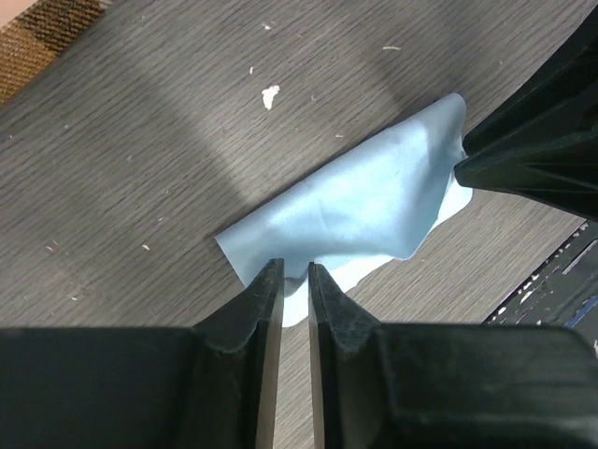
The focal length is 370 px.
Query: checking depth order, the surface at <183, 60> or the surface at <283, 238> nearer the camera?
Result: The surface at <183, 60>
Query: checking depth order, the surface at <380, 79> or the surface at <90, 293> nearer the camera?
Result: The surface at <90, 293>
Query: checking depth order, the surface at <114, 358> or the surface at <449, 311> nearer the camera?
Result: The surface at <114, 358>
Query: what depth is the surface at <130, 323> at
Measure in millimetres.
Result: 157 millimetres
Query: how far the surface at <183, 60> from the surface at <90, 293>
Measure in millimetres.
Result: 101 millimetres
